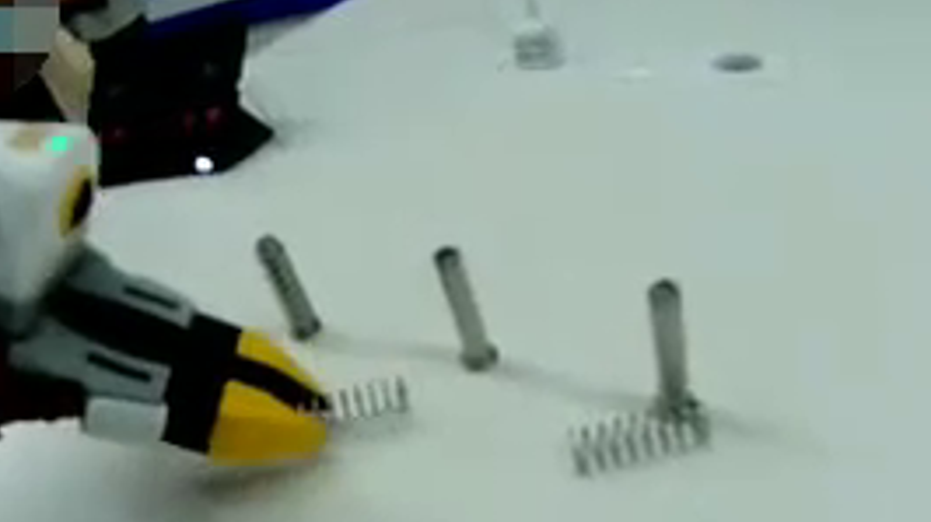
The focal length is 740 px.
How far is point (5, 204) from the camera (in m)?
0.212
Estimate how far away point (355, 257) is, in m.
0.430
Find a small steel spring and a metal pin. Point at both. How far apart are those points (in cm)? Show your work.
Small steel spring: pixel (635, 436), depth ~ 26.3 cm
Metal pin: pixel (481, 355), depth ~ 31.9 cm
Gap across the image ~ 6.1 cm
Depth gap = 31.9 - 26.3 = 5.6 cm
Distance = sqrt(gap across the image**2 + depth gap**2) = sqrt(6.1**2 + 5.6**2) = 8.3 cm
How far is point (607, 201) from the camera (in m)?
0.403
